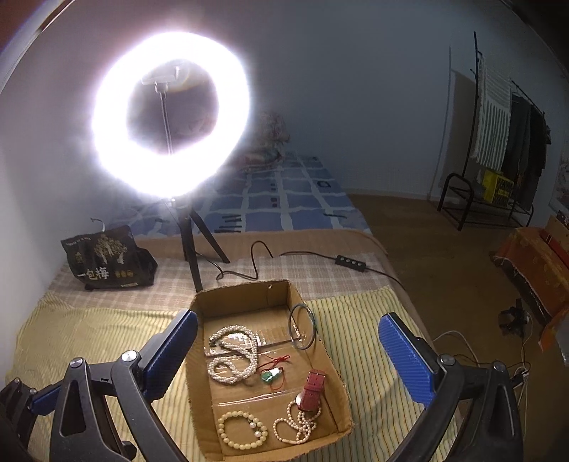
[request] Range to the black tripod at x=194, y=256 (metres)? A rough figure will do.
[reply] It's about 0.40 m away.
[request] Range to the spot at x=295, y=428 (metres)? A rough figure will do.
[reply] It's about 0.21 m away.
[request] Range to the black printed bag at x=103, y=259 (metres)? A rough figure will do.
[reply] It's about 0.36 m away.
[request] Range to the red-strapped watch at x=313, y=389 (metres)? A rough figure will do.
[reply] It's about 0.21 m away.
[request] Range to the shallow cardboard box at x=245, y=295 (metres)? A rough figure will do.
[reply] It's about 0.36 m away.
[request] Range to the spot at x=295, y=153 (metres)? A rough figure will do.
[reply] It's about 1.49 m away.
